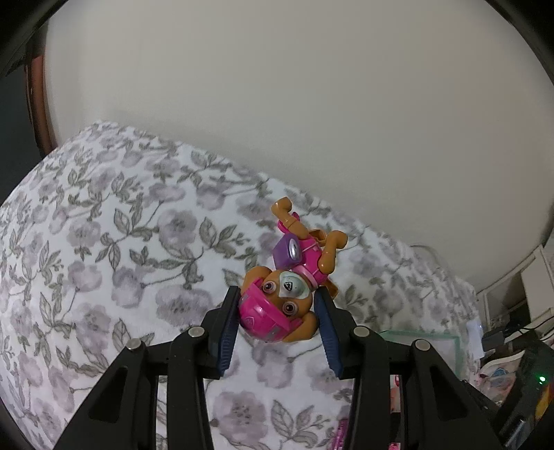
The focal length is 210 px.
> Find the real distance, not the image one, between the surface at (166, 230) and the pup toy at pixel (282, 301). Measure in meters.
0.253 meters
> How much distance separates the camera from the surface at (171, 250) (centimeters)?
27.0 centimeters
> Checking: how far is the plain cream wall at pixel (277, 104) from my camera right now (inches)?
13.1 inches
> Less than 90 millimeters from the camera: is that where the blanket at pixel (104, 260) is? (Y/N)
N
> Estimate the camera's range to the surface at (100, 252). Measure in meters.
0.229 meters
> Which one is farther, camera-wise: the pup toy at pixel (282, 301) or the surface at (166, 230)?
the surface at (166, 230)
